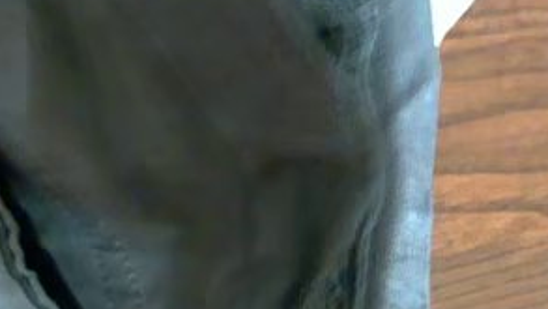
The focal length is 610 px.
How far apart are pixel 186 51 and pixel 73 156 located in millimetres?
50

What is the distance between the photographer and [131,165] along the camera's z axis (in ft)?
0.654

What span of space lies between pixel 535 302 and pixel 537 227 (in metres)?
0.030

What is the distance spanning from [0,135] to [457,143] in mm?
162

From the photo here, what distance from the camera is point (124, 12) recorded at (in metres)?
0.202

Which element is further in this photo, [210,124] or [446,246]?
[446,246]

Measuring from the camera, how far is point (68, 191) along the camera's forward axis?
194mm

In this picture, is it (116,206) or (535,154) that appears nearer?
(116,206)

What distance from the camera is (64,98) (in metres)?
0.196

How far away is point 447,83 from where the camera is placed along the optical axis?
0.778 feet

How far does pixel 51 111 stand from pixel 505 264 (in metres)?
0.177

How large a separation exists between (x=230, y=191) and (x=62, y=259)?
5.9 cm

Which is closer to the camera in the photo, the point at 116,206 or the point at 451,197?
the point at 116,206

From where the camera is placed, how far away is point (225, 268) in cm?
19.9

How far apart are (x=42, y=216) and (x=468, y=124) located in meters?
0.159

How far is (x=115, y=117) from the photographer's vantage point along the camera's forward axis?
200mm

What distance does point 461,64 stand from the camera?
239 mm

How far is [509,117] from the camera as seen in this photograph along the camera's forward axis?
9.57 inches

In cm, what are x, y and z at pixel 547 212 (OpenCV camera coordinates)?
(11.0, 2.4, 24.4)

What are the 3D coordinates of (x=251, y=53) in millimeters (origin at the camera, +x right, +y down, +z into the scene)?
(-7, -32, 204)

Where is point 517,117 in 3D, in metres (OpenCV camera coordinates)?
(0.096, -0.014, 0.244)
